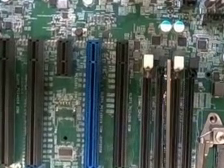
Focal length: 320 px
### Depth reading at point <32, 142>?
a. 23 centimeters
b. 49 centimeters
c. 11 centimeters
a

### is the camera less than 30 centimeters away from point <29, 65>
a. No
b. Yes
b

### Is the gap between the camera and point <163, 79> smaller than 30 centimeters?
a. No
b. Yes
b

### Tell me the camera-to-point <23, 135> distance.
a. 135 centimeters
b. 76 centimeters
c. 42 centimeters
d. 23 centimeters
d

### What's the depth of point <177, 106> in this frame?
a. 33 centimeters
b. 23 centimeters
b

